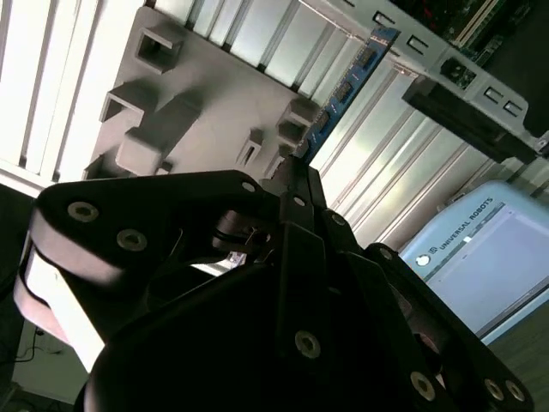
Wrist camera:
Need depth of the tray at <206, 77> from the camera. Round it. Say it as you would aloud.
fourteen inches
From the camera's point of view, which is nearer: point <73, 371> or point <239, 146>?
point <239, 146>
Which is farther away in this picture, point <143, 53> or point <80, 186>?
point <143, 53>
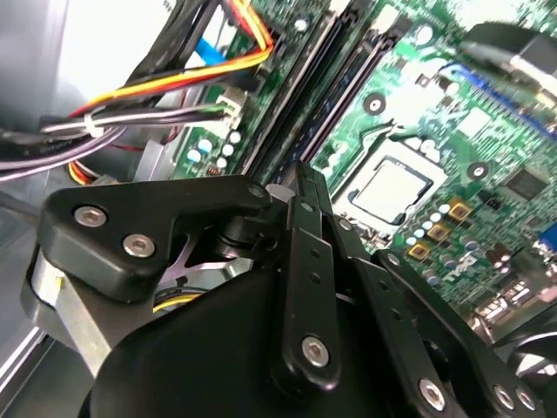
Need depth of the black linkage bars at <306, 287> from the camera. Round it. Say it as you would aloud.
three inches
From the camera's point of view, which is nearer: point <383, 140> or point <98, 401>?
point <98, 401>
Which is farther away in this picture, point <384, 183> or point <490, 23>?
point <384, 183>
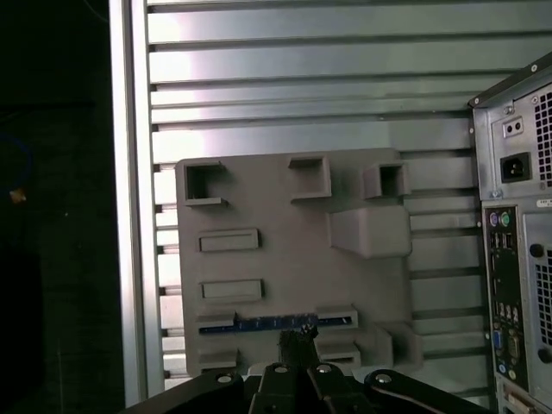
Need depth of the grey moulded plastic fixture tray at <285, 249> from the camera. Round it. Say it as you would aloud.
thirteen inches
